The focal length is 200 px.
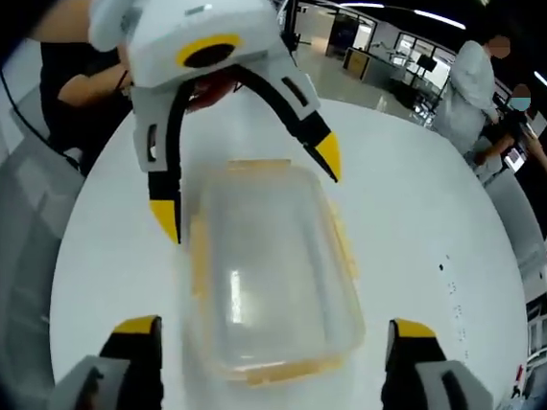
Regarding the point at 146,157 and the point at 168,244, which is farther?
the point at 168,244

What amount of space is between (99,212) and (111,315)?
6.10 inches

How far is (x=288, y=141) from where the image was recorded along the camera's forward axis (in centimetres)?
34.4

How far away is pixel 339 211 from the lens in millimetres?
260

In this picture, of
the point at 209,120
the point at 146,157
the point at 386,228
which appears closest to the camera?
the point at 146,157

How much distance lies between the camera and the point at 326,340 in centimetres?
16.2

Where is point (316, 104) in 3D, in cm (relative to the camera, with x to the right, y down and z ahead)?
(3.2, -7.5, 13.5)

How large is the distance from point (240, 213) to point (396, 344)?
0.210 m

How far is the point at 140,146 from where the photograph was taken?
115 mm

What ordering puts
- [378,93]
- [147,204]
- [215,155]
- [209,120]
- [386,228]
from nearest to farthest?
1. [147,204]
2. [386,228]
3. [215,155]
4. [209,120]
5. [378,93]

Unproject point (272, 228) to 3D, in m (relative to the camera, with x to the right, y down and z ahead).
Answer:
(-0.002, 0.027, 0.233)

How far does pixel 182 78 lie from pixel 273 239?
18.4 centimetres

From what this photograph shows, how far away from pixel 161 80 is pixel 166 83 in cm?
3.0

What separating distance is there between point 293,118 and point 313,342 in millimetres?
200

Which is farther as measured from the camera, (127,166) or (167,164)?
(127,166)

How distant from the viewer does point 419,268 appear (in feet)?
0.728

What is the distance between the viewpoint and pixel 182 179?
0.264 metres

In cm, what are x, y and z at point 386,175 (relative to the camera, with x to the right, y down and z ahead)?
(20.9, -5.8, 33.1)

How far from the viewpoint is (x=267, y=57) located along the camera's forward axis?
0.108 m

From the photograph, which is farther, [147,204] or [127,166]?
[127,166]

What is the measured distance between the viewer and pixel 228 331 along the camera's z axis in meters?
0.159

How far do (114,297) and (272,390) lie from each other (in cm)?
19.2

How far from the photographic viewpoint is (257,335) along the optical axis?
16.0 centimetres
